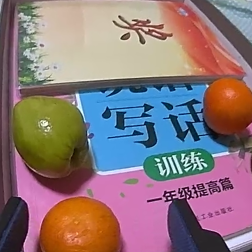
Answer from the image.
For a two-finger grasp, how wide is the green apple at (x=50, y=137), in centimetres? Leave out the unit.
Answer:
4.0
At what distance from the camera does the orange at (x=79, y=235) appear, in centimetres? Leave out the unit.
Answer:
11.7
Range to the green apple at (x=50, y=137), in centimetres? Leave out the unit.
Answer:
14.5
